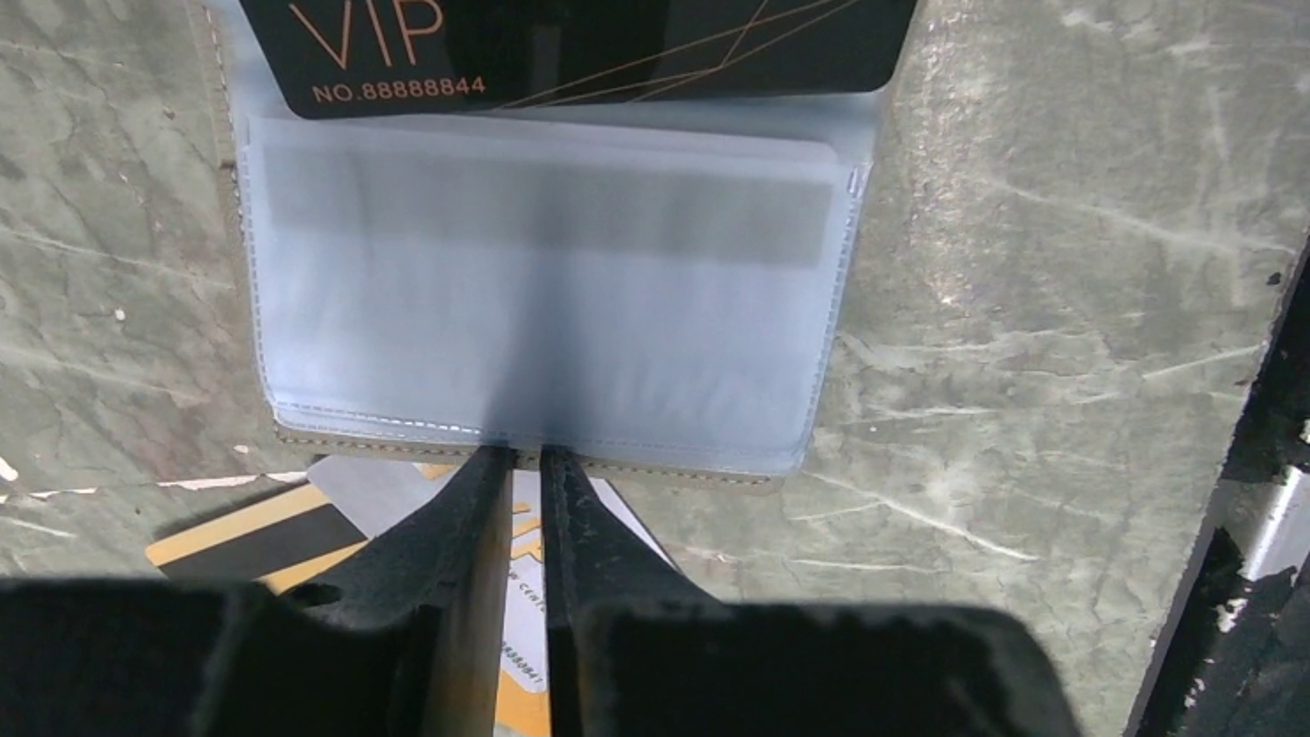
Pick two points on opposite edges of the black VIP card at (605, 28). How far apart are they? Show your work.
True size ≈ 8.8 cm
Edge pixels: (253, 28), (906, 28)
Size in pixels = 906 − 253 = 653 px
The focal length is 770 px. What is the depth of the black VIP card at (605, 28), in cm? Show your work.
Distance = focal length × true size ÷ size in pixels = 770 × 8.8 ÷ 653 = 10.4 cm
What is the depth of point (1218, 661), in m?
0.172
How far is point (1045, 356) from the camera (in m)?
0.134
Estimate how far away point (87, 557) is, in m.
0.189
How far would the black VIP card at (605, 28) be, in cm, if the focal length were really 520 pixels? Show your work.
Distance = focal length × true size ÷ size in pixels = 520 × 8.8 ÷ 653 = 7.0 cm
